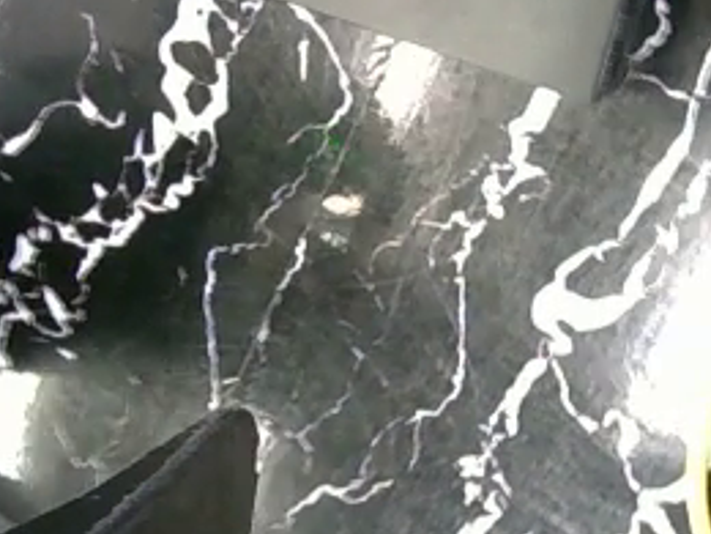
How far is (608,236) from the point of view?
0.898 ft

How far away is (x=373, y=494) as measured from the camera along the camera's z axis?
334 mm

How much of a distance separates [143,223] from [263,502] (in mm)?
98

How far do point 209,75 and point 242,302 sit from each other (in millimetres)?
69

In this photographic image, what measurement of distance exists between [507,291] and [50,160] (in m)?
0.155

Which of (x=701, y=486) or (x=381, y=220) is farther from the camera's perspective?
(x=381, y=220)

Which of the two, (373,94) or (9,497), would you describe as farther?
(9,497)

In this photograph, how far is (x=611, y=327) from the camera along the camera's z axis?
281mm

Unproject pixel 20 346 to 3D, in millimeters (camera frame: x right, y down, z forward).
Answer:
(-113, 27, 385)

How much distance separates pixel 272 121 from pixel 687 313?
12.8 centimetres

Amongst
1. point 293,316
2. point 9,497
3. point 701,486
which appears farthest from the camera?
point 9,497

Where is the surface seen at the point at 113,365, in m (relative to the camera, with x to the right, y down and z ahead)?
(-0.079, 0.033, 0.368)

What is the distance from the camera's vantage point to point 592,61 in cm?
23.8

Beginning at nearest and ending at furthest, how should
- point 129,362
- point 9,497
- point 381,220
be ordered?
point 381,220 < point 129,362 < point 9,497

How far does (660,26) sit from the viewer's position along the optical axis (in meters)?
0.252

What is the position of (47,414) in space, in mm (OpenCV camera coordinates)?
(-105, 52, 389)

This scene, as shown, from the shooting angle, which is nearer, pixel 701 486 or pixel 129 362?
pixel 701 486

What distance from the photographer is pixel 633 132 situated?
263 mm

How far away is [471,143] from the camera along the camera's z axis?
28.5 cm

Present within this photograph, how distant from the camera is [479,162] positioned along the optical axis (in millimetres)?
285

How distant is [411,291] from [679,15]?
0.107m

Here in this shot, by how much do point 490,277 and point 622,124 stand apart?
0.187ft

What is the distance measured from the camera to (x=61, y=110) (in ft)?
1.135
